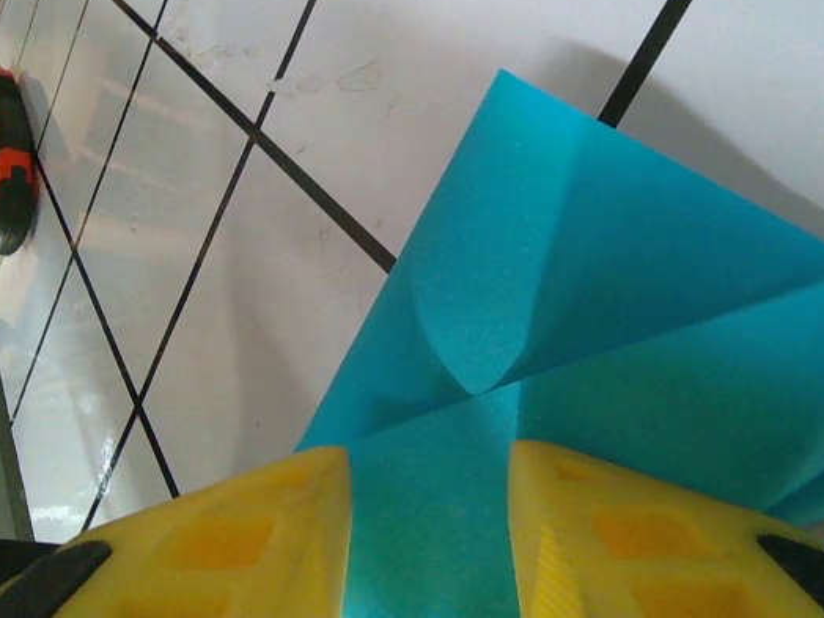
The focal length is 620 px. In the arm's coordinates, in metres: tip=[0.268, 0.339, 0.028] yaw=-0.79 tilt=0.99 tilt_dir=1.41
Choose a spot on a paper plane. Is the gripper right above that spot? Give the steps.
Paper plane: at (620, 290)
Spot straight below the gripper: (455, 473)
Gap right in the image ~ 0.030 m
Gap up in the image ~ 0.026 m
Image right, in the arm's axes = (cos(yaw), sin(yaw)) = (cos(-0.79), sin(-0.79)) = (0.704, -0.710)
Image up, in the arm's axes = (-sin(yaw), cos(yaw)) = (0.710, 0.704)
Move = gap right * image right + gap up * image up = 0.030 * (0.704, -0.710) + 0.026 * (0.710, 0.704) = (0.040, -0.003) m
New position = tip + move = (0.268, 0.339) + (0.040, -0.003) = (0.308, 0.336) m
Length of the move = sqrt(0.040**2 + (-0.003)**2) = 0.040 m
Lined up (within 0.02 m)? 0.040 >= 0.02, so no
